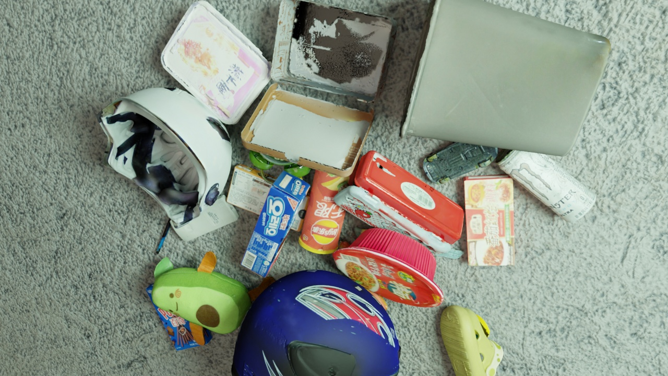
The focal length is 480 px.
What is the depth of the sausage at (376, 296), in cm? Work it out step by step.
Edge pixels: (342, 240), (385, 309)
Real size parallel to the image plane ≈ 14.9 cm
Apparent size = sqrt((385 - 342)^2 + (309 - 240)^2) = 81 px
Depth = focal length * real size / apparent size = 480 * 14.9 / 81 = 88.3 cm
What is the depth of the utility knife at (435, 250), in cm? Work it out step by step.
Edge pixels: (361, 230), (460, 257)
Real size parallel to the image plane ≈ 18.2 cm
Apparent size = sqrt((460 - 361)^2 + (257 - 230)^2) = 103 px
Depth = focal length * real size / apparent size = 480 * 18.2 / 103 = 84.8 cm
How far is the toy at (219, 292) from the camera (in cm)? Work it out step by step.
Edge pixels: (161, 259), (241, 322)
Real size parallel to the image plane ≈ 20.1 cm
Apparent size = sqrt((241 - 161)^2 + (322 - 259)^2) = 102 px
Depth = focal length * real size / apparent size = 480 * 20.1 / 102 = 94.6 cm
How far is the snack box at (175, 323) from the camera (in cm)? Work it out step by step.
Edge pixels: (145, 288), (210, 341)
Real size parallel to the image plane ≈ 17.6 cm
Apparent size = sqrt((210 - 145)^2 + (341 - 288)^2) = 84 px
Depth = focal length * real size / apparent size = 480 * 17.6 / 84 = 100.6 cm
